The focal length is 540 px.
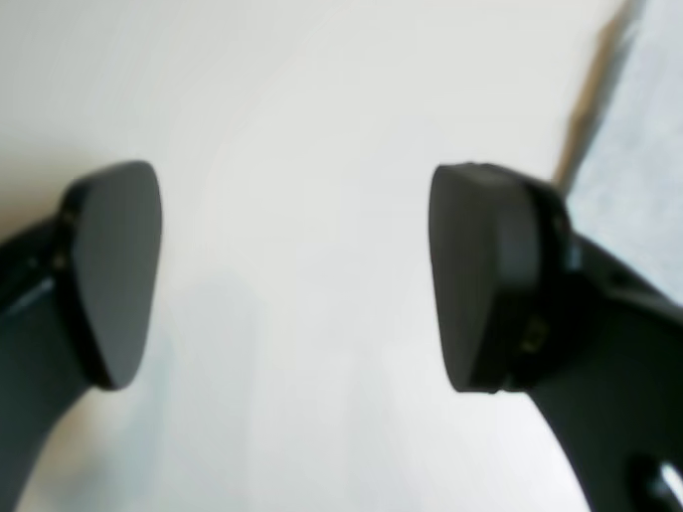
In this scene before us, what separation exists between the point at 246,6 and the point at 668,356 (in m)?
0.209

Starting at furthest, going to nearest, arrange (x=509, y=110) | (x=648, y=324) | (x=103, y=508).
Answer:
(x=509, y=110) → (x=103, y=508) → (x=648, y=324)

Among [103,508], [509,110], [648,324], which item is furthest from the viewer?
[509,110]

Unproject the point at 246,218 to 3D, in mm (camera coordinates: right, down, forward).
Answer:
(-35, -14, 195)

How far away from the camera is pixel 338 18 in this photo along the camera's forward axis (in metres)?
0.228

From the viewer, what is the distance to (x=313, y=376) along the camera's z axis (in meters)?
0.186

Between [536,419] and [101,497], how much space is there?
0.146 m

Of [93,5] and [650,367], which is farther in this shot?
[93,5]

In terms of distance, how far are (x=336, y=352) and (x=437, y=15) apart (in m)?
0.155

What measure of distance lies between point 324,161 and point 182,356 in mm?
89

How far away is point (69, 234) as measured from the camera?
0.076m

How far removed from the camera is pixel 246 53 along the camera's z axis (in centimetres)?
21.5

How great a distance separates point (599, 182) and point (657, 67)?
0.073 meters

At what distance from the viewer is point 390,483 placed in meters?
0.182

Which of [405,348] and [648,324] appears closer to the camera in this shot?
[648,324]

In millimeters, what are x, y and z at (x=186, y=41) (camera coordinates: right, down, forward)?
(-63, -87, 211)

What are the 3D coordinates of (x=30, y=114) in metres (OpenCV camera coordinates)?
(-0.116, -0.052, 0.190)

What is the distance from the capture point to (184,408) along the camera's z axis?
0.175 metres

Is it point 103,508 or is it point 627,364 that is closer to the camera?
point 627,364

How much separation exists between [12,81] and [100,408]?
0.414ft

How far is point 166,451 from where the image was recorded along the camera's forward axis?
17.0 centimetres

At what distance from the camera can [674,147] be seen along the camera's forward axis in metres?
0.242

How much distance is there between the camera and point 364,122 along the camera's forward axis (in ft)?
0.709
